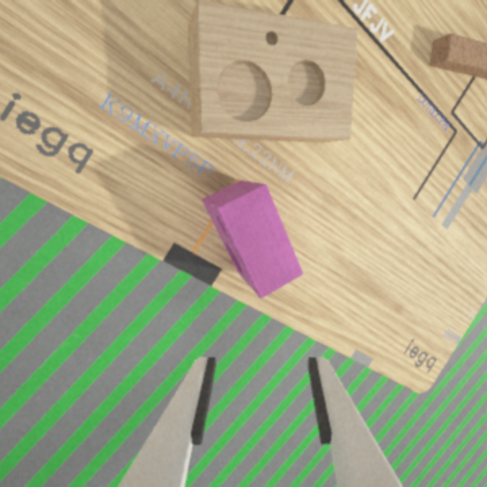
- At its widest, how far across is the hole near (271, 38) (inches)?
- 0.3 inches
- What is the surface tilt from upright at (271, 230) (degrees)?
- 90 deg
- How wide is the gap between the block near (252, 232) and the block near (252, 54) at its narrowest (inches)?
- 1.1 inches
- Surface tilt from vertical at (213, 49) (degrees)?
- 90 deg
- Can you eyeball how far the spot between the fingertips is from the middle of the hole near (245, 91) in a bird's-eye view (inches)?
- 4.1 inches
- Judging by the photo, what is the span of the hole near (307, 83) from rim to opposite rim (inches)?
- 1.0 inches
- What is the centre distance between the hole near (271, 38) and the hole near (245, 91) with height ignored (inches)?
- 1.3 inches
